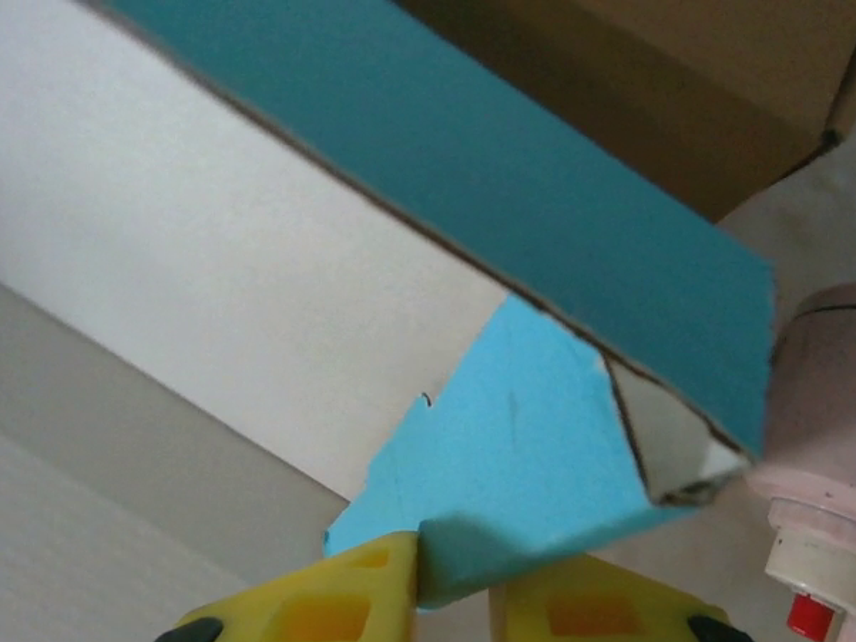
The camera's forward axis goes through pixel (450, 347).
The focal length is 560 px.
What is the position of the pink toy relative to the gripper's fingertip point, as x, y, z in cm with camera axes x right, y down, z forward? (9.0, -0.5, 3.9)
